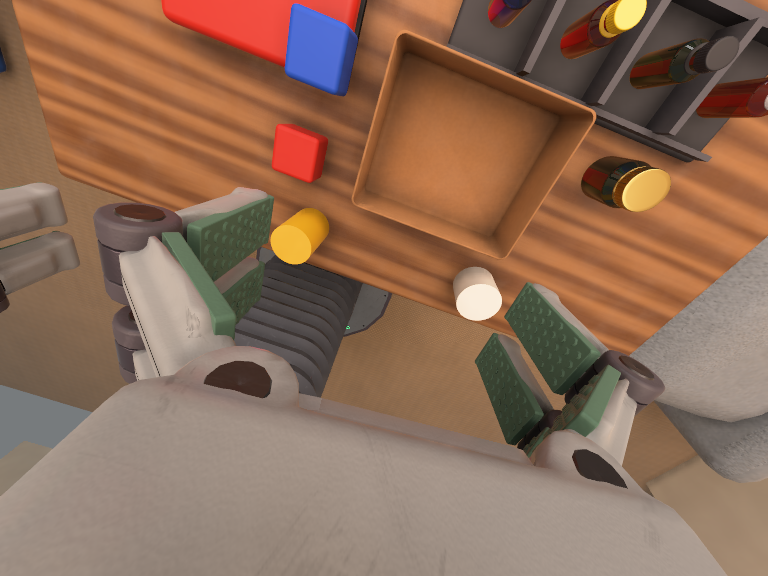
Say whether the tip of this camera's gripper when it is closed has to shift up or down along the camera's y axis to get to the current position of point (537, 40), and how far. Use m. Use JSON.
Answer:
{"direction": "up", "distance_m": 0.255}

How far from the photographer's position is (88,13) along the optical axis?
0.36 m

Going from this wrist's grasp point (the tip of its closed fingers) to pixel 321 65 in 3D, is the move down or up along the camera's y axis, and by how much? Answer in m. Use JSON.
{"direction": "up", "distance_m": 0.230}

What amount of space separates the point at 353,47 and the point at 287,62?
73 millimetres

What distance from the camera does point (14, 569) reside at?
0.061ft

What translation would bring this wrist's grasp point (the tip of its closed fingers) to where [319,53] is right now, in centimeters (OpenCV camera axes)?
(-6.7, -23.8, 15.3)

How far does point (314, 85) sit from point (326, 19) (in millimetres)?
55

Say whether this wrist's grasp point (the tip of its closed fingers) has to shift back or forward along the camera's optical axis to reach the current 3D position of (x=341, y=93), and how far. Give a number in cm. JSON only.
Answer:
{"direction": "forward", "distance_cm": 18.8}

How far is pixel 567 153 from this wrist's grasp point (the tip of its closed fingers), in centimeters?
31.2

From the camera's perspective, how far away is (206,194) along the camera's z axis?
0.47 metres

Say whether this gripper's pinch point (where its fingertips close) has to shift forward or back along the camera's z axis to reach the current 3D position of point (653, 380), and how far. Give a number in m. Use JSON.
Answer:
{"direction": "back", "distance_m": 0.050}

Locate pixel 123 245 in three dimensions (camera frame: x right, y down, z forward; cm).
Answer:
(-5.7, -0.9, 6.1)

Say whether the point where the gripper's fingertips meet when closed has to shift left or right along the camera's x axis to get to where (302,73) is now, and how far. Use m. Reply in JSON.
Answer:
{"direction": "left", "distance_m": 0.088}

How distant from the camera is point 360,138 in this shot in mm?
400

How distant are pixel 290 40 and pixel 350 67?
66 millimetres

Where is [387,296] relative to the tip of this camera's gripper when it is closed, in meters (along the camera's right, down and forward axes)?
(0.013, 0.035, 1.049)

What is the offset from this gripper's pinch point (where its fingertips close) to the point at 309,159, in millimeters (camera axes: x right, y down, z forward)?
(-103, -174, 247)

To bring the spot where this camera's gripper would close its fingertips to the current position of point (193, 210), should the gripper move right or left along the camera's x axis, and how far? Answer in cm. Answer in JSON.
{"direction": "left", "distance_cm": 5.5}

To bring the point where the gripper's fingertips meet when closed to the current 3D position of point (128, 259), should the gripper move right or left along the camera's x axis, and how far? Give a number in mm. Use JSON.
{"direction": "left", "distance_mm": 56}

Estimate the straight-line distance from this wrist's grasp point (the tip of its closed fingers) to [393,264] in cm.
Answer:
37.0
